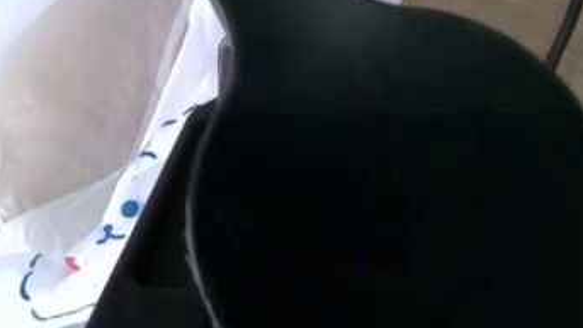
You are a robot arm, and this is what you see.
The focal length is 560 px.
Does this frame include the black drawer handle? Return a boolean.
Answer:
false
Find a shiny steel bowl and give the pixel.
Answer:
I don't see the shiny steel bowl anywhere in the frame.
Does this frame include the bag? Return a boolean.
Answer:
true
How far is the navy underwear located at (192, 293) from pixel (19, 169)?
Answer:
I don't see any navy underwear in this image.
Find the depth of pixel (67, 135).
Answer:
Approximately 29.6 centimeters.
